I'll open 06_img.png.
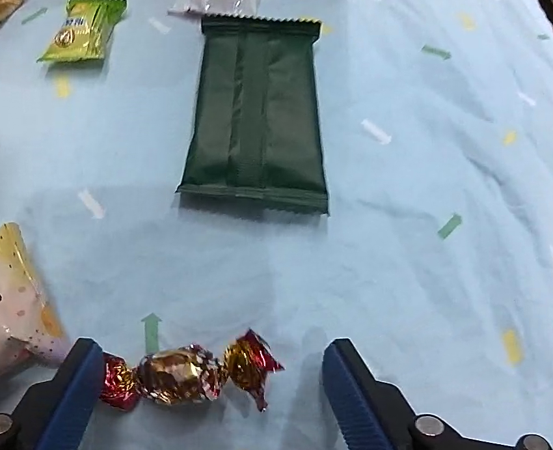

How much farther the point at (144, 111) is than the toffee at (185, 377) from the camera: 0.044 m.
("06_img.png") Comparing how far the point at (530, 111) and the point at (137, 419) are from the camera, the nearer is the point at (137, 419).
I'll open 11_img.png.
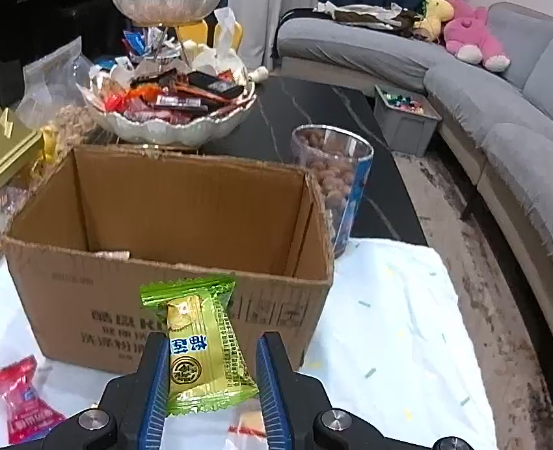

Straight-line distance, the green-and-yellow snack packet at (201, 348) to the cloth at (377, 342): 0.333 m.
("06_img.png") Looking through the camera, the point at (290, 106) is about 0.148 m away.
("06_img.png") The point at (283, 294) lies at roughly 0.135 m from the camera.
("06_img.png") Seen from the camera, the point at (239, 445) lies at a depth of 0.115 m.
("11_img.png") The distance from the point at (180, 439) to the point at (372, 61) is 1.864 m.
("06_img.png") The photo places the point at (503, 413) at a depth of 0.133 m.
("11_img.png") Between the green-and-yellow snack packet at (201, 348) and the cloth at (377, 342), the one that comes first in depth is the green-and-yellow snack packet.
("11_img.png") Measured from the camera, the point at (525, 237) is 0.989 m away.
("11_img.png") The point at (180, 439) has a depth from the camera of 0.290 m.
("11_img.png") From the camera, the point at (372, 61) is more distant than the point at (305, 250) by 1.433 m.
